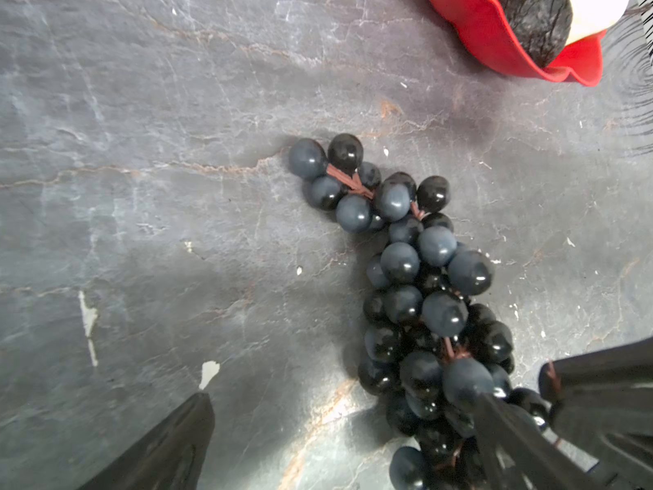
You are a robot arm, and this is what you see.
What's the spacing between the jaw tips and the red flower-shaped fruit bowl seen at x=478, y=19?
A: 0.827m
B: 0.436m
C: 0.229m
C
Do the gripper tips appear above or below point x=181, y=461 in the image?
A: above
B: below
A
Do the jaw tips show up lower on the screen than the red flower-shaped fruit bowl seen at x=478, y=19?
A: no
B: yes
B
